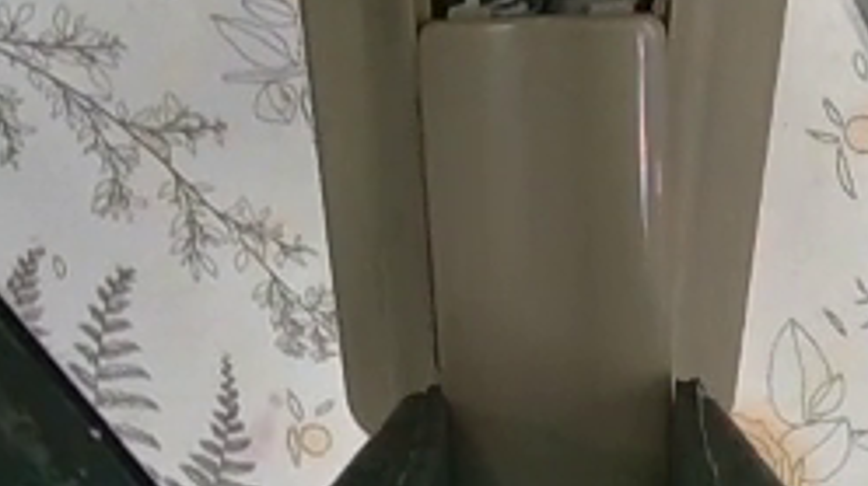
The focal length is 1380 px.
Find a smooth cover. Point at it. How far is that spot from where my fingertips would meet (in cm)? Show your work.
Where the fingertips would meet: at (566, 426), depth: about 14.9 cm
Smooth cover: at (554, 218), depth: about 13.6 cm
Forward = object depth - fingertip depth = 13.6 - 14.9 = -1.3 cm
Right of the fingertips: about -0.1 cm
Down from the fingertips: about -2.2 cm
Distance = sqrt(forward^2 + right^2 + down^2) = sqrt((-1.3)^2 + (-0.1)^2 + (-2.2)^2) = 2.6 cm
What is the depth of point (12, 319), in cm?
30.7
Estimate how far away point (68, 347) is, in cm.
30.6
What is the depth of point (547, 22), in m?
0.130
